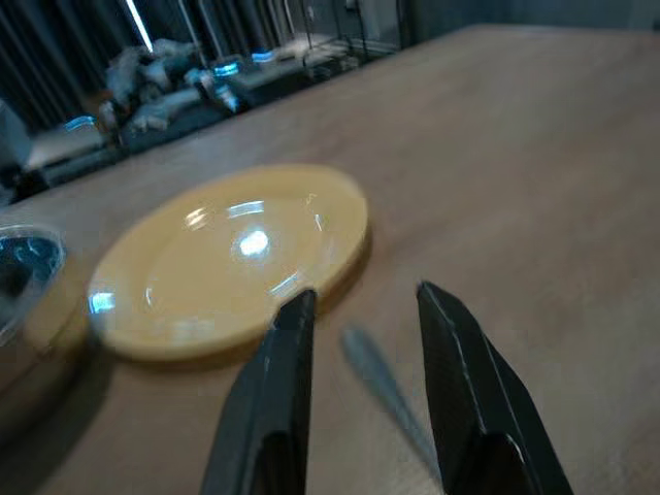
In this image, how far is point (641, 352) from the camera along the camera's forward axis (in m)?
0.189

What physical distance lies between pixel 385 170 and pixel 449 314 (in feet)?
1.022

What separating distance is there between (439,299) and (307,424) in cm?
3.9

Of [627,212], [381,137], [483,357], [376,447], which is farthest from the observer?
[381,137]

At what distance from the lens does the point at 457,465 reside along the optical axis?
0.073 meters

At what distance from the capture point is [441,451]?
83 mm

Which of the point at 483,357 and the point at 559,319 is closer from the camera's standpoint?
the point at 483,357

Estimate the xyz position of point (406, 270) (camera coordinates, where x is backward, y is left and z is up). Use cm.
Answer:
(-26.6, -4.6, -1.6)

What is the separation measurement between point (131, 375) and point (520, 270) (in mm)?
234

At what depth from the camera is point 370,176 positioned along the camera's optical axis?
384 mm

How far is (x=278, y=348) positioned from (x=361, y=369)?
0.138m

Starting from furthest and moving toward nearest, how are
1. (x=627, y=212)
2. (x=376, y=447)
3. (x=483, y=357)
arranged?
(x=627, y=212), (x=376, y=447), (x=483, y=357)

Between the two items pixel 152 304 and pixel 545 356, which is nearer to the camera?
pixel 545 356

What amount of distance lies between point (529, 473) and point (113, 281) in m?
0.306

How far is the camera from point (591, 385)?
182 mm

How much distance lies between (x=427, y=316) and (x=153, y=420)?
7.21 inches

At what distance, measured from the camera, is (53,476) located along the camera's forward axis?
202 mm

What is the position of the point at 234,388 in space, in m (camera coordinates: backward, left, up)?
(-0.076, 0.018, -0.026)

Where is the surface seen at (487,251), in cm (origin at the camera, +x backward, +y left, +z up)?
(-26.6, -9.6, -0.3)

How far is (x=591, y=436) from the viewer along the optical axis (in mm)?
167

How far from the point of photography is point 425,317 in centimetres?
10.1

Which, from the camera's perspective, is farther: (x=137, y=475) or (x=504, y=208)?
(x=504, y=208)

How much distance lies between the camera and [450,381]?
79 mm
